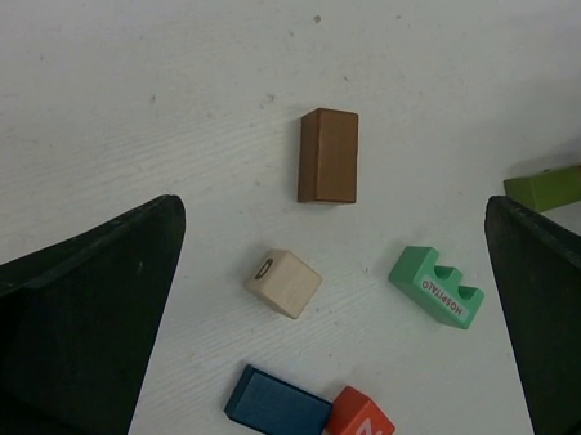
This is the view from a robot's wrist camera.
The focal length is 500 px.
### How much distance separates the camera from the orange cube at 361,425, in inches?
The depth is 12.0in.

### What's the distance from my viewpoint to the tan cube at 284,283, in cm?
Roughly 29.9cm from the viewpoint.

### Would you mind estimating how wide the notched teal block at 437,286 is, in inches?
1.4in, roughly.

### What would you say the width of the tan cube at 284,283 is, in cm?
3.7cm

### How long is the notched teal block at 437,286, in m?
About 0.067m, I think.

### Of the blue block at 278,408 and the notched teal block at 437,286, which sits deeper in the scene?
The notched teal block is the more distant one.

